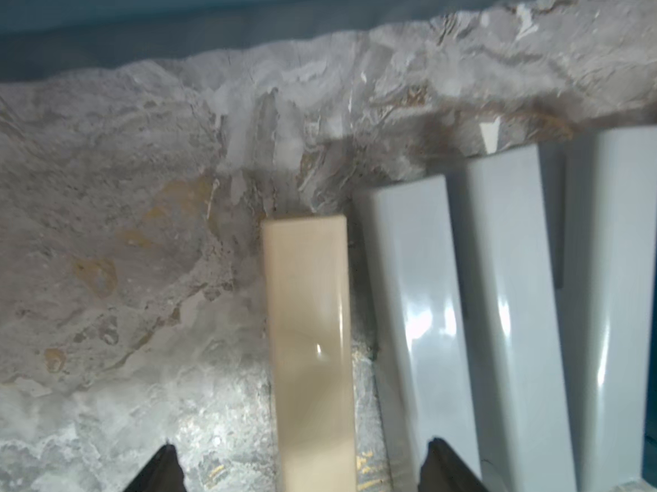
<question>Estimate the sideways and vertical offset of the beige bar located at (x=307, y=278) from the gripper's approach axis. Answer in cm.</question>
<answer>Right 0.1 cm; up 2.6 cm.</answer>
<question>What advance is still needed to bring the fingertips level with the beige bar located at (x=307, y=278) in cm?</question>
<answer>3.7 cm.</answer>
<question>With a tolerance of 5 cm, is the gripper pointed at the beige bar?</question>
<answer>yep</answer>
